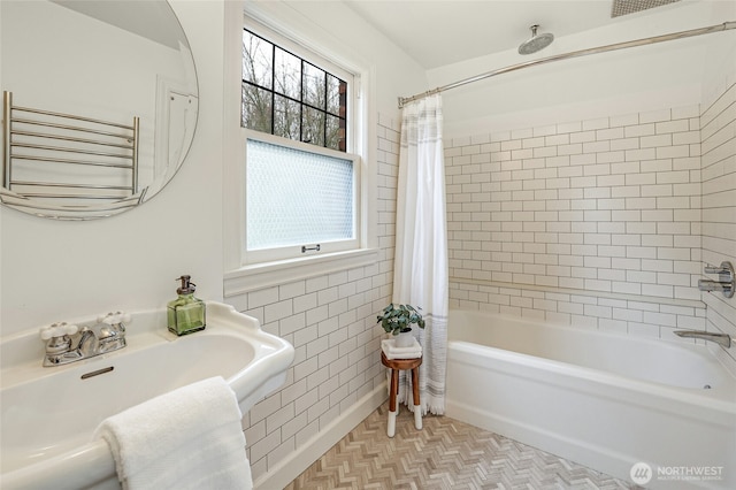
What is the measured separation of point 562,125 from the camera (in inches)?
96.9

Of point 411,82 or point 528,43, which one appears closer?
point 528,43

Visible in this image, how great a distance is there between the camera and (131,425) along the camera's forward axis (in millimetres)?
552

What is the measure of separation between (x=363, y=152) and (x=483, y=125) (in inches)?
50.2

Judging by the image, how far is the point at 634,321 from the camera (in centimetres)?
227

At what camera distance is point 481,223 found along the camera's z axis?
2.84 m

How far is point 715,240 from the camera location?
188 centimetres

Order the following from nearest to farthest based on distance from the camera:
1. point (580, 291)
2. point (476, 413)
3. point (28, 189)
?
1. point (28, 189)
2. point (476, 413)
3. point (580, 291)

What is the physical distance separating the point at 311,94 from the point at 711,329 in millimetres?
2784

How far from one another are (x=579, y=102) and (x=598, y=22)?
0.50 metres

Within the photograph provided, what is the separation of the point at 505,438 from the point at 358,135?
81.4 inches

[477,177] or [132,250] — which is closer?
[132,250]

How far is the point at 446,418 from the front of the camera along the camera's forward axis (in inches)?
84.7

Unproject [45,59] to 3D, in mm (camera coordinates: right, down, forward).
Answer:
(-871, -502, 882)

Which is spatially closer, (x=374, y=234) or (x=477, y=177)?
(x=374, y=234)

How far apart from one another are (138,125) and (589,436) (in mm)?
2451

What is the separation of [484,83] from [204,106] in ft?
7.61

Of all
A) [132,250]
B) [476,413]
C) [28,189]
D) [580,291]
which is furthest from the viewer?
[580,291]

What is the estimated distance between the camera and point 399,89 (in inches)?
95.3

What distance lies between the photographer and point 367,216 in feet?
6.98

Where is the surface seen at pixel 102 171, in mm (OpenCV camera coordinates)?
(-809, -223, 996)

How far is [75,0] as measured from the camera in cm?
94

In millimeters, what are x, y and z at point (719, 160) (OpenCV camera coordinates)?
(1934, -465, 1797)
